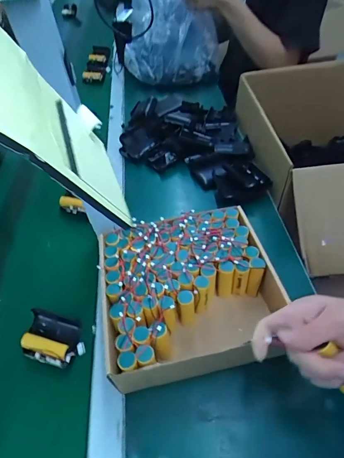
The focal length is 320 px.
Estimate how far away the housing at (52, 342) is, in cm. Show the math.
Edges: (24, 333), (85, 352)
Actual size ≈ 9.1 cm
Size in pixels = √((85 − 24)² + (352 − 333)²) = 64 px
Depth = focal length × actual size / size in pixels = 320 × 9.1 / 64 = 45.5 cm
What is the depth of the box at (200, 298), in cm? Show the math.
Edges: (104, 342), (288, 296)
Actual size ≈ 27.9 cm
Size in pixels = √((288 − 104)² + (342 − 296)²) = 190 px
Depth = focal length × actual size / size in pixels = 320 × 27.9 / 190 = 47.0 cm
